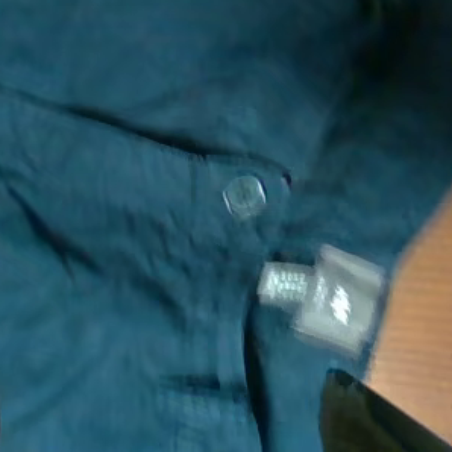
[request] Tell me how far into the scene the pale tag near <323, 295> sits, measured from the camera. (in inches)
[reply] It's about 8.5 inches away.
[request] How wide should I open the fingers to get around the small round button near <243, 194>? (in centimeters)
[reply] 1.9 centimeters wide.
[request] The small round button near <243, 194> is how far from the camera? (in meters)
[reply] The small round button near <243, 194> sits about 0.230 meters away.
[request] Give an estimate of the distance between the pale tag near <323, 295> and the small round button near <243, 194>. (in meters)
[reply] Best guess: 0.058 meters.
